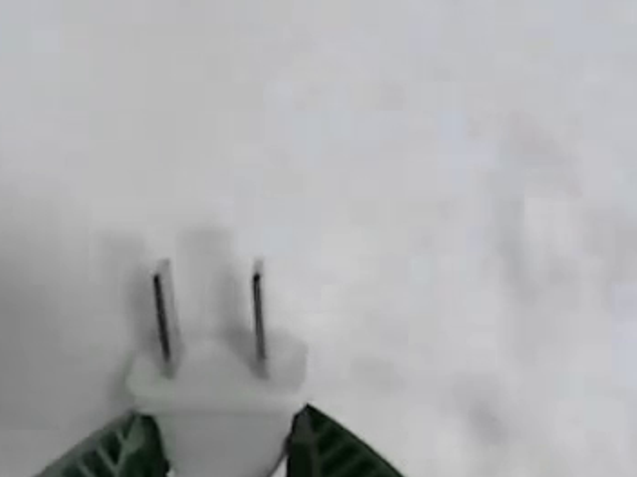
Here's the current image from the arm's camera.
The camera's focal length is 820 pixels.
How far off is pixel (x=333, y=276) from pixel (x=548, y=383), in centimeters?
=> 3.6 centimeters
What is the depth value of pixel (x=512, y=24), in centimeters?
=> 8.8 centimeters
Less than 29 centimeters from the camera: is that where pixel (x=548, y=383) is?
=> Yes
